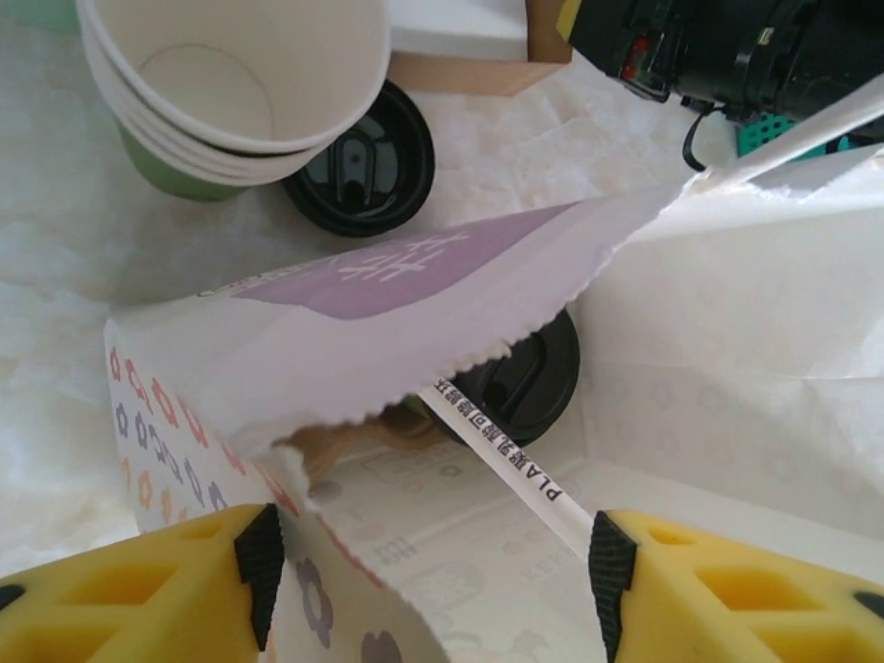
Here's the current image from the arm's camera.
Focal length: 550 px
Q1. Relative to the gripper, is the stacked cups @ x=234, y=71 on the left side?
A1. yes

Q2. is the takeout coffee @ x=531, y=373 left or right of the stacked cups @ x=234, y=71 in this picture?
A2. right

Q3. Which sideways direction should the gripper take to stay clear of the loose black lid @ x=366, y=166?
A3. right

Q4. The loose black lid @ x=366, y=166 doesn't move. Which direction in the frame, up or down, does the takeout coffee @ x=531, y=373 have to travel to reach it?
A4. up

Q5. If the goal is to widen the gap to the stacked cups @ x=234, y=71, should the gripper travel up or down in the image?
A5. down

